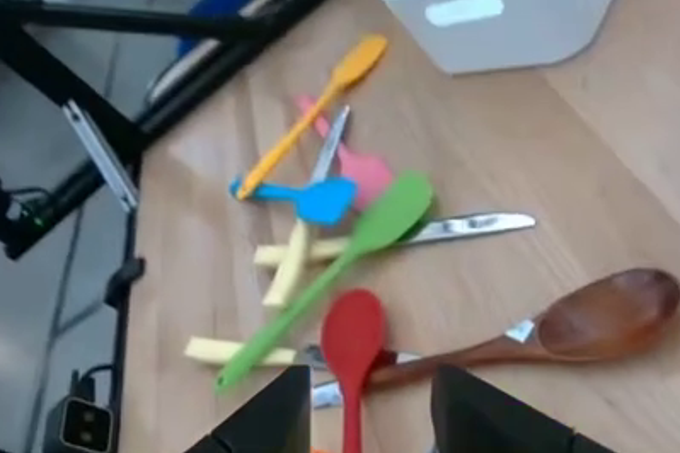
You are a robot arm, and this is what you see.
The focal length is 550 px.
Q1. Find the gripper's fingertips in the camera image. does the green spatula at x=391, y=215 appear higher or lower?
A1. Higher

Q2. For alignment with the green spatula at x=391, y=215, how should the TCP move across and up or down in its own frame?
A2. Right by 1.6 inches / down by 1.1 inches

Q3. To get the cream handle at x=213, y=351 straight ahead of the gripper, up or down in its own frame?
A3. Down

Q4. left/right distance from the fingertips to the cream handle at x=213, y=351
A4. Left by 3.5 inches

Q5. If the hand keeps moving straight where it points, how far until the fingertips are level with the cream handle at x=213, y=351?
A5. 11.1 inches

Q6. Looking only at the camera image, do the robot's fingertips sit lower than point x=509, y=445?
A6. No

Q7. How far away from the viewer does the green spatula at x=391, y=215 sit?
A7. 14.8 inches

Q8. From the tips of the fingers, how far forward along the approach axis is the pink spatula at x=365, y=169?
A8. 13.4 inches

